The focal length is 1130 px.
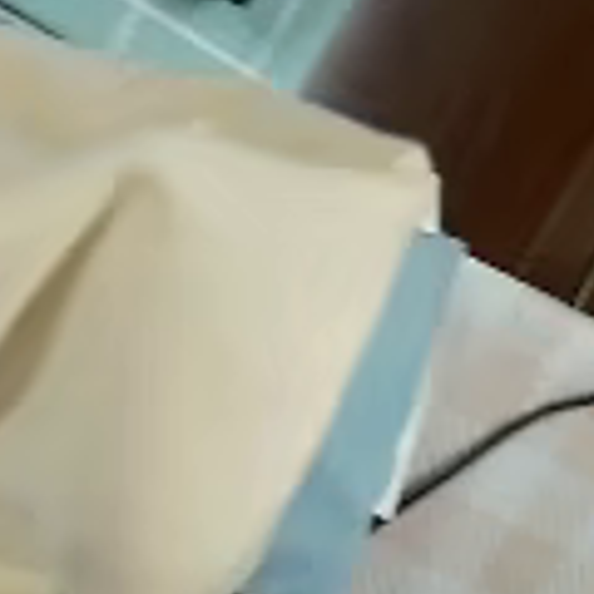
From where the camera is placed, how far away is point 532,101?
552 millimetres

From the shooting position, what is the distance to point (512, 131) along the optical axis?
550 mm

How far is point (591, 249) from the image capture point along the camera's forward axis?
58.0cm

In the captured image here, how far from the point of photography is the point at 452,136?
537mm

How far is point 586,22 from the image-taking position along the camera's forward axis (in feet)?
1.814

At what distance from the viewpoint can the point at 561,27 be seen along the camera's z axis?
549 millimetres

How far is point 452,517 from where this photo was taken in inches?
21.72

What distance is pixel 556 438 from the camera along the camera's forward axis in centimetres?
56.7

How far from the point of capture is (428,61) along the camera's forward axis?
52.4 centimetres
